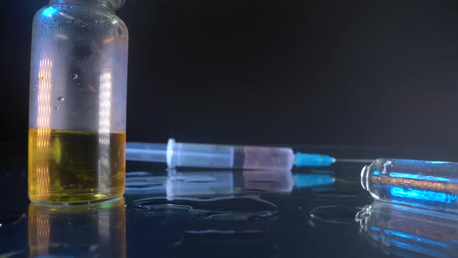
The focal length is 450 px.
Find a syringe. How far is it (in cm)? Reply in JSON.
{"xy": [223, 156], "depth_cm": 18.7}
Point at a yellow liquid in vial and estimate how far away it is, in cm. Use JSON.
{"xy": [75, 165], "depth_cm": 10.3}
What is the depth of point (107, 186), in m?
0.11
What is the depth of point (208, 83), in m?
0.22
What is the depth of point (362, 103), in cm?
22.6
